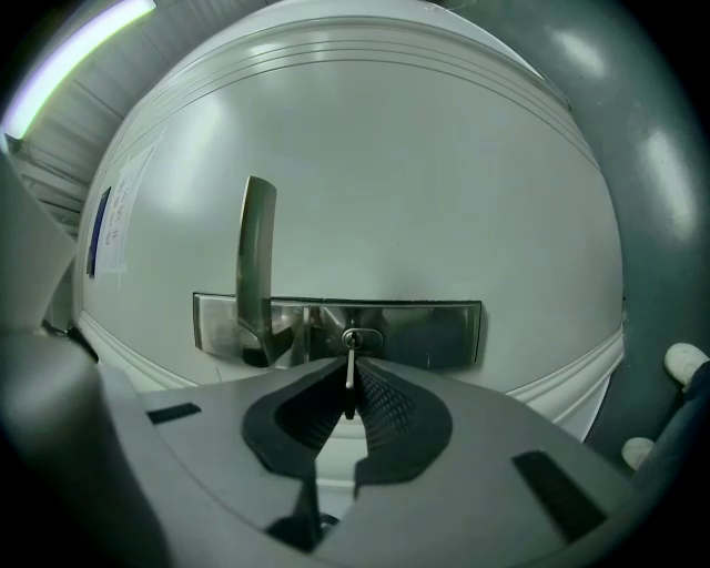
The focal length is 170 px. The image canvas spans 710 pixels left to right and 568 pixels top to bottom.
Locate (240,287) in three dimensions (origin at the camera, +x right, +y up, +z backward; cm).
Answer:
(-7.3, -0.5, -9.4)

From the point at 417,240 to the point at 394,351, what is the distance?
0.110 metres

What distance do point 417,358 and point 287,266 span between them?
15.5 centimetres

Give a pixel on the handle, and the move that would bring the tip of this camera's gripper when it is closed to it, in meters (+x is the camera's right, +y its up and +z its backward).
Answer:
(256, 261), offset (-0.058, 0.066, 0.007)

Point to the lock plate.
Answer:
[444,332]

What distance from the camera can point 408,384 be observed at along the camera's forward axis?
2.60 inches

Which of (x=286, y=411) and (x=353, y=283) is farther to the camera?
(x=353, y=283)

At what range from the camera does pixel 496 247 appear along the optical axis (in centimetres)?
15.8

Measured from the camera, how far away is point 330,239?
0.524 feet

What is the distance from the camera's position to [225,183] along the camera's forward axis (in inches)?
6.43

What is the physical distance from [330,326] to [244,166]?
0.719 ft

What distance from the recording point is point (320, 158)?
0.535ft

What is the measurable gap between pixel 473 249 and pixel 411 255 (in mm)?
73

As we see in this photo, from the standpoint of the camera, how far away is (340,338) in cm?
14.6

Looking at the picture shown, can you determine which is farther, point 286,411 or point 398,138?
point 398,138

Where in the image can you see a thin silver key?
(348, 375)

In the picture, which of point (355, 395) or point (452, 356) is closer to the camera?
point (355, 395)

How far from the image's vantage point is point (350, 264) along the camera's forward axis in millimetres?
159

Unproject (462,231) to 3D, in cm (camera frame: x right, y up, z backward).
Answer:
(11.4, 5.3, -15.9)

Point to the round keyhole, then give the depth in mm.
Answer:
(353, 337), 146 mm

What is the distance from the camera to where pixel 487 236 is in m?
0.158
